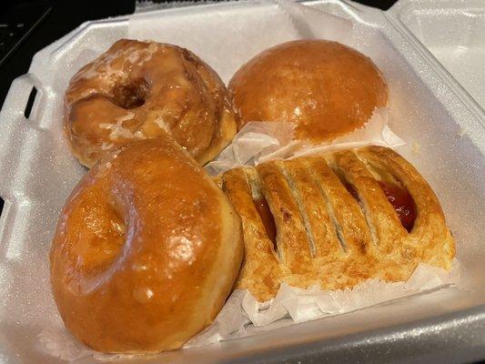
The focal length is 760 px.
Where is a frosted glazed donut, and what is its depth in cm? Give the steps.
Position in the image: (145, 251)
Endpoints: (112, 351), (177, 146)
Size in the image = √((177 − 112)² + (351 − 146)²) = 215 px
True size ≈ 9.5 cm
Depth = focal length × true size ÷ size in the image = 760 × 9.5 ÷ 215 = 33.6 cm
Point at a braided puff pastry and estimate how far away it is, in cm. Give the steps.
Position in the image: (336, 221)
Endpoints: (243, 221), (443, 219)
Size in the image = √((443 − 243)² + (221 − 219)²) = 200 px
True size ≈ 9.8 cm
Depth = focal length × true size ÷ size in the image = 760 × 9.8 ÷ 200 = 37.2 cm
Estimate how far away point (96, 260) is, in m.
0.344
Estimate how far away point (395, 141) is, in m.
0.427
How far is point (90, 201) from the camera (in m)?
0.358
